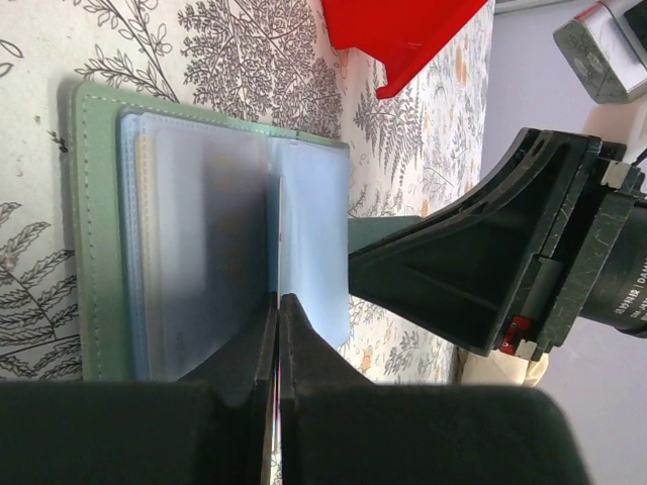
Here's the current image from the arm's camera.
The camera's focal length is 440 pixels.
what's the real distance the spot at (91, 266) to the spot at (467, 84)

57.2 cm

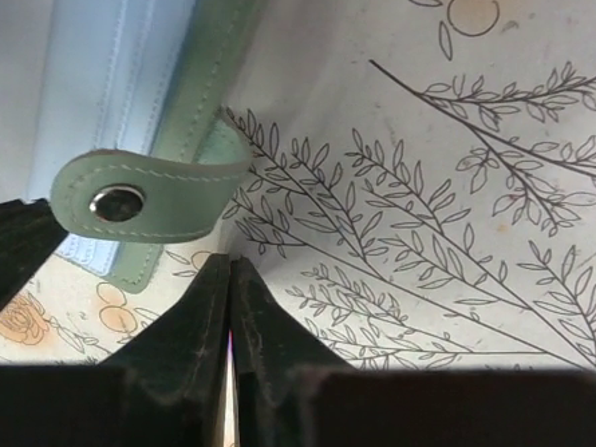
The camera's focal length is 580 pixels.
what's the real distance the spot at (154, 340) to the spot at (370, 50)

6.8 cm

